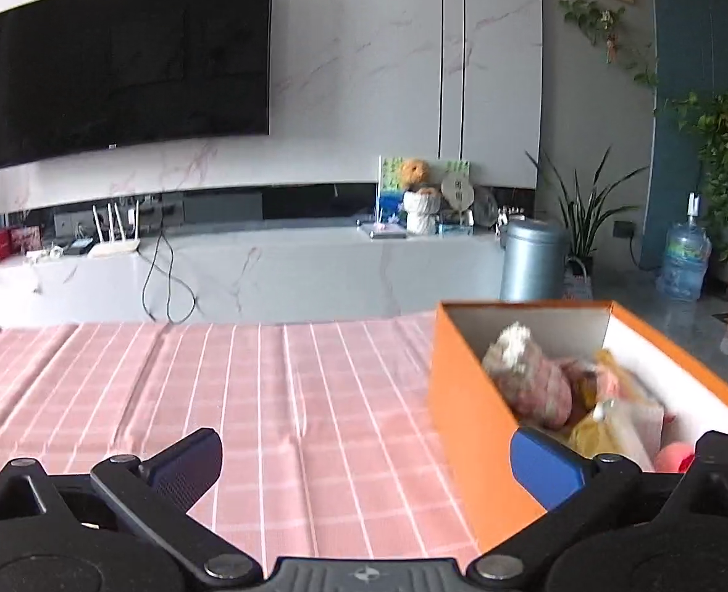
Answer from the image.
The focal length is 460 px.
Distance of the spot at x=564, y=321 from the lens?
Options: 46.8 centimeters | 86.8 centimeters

46.8 centimeters

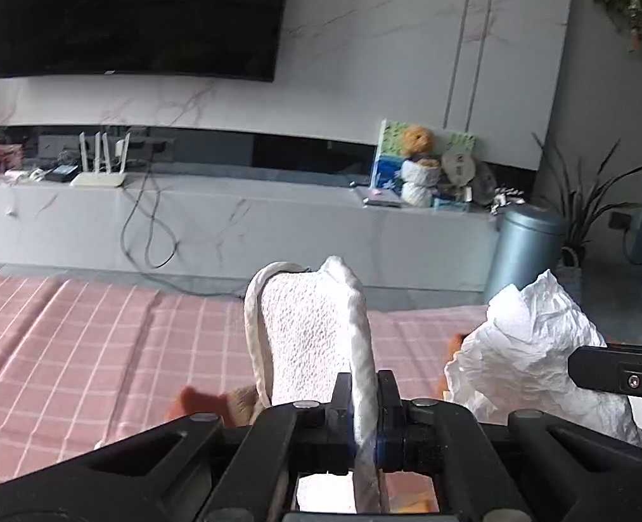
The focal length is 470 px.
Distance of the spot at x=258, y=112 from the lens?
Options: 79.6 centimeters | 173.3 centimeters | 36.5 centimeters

173.3 centimeters

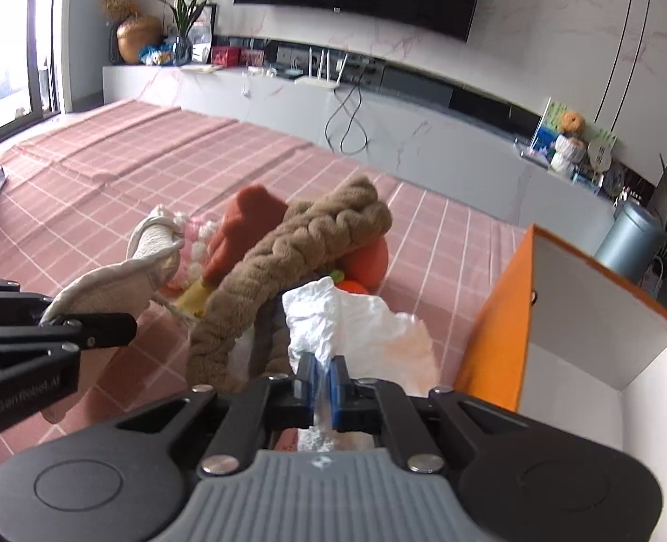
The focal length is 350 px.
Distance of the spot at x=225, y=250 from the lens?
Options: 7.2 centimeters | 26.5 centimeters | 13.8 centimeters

26.5 centimeters

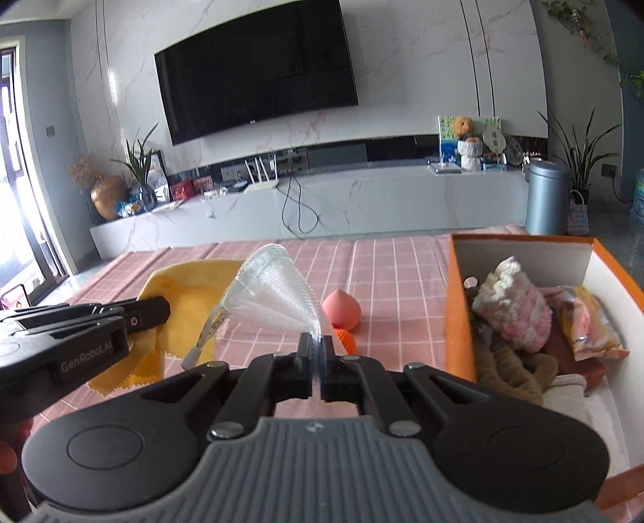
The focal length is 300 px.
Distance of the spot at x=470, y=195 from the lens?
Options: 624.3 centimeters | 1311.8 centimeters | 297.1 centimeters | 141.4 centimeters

141.4 centimeters

